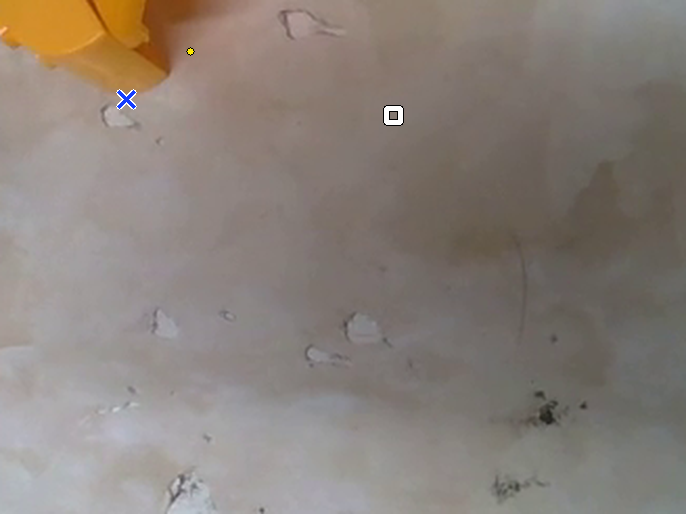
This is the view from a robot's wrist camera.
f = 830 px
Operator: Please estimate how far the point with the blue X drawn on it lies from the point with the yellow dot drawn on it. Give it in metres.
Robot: 0.021
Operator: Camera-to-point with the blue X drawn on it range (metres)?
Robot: 0.202
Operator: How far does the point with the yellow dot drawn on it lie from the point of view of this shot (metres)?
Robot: 0.199
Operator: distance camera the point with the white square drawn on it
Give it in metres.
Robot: 0.186
